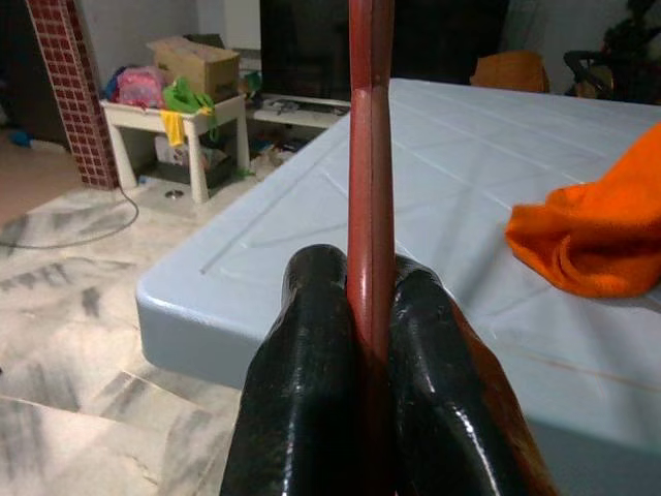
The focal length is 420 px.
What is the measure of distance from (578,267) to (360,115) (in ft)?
0.628

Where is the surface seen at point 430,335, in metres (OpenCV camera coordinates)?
(0.014, 0.013, 0.062)

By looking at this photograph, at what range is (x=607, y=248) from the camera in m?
0.232

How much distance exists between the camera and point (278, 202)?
0.303 meters

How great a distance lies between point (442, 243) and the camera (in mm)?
270

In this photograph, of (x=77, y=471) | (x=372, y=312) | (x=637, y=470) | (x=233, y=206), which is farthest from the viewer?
(x=77, y=471)

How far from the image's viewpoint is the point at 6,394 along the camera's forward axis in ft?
3.268

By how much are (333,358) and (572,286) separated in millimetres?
212

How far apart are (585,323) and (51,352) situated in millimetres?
1286

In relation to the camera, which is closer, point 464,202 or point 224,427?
point 464,202

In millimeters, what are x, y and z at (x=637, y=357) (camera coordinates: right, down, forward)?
(140, 51, 191)

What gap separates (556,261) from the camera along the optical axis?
0.233 m

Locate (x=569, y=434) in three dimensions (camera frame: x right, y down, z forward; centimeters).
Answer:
(8.8, 7.0, 15.4)

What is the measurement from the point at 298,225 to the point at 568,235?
15.9 cm

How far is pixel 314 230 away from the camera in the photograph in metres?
0.270

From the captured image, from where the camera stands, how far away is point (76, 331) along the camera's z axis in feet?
3.867

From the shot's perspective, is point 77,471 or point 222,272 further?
point 77,471

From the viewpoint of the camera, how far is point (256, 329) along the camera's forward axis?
0.615 feet

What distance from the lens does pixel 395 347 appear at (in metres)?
0.065

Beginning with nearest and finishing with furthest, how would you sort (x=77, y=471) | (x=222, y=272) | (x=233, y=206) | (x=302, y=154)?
(x=222, y=272), (x=233, y=206), (x=302, y=154), (x=77, y=471)

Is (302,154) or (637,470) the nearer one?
(637,470)

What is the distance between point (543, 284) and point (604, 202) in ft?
0.194

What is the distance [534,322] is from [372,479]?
0.171m
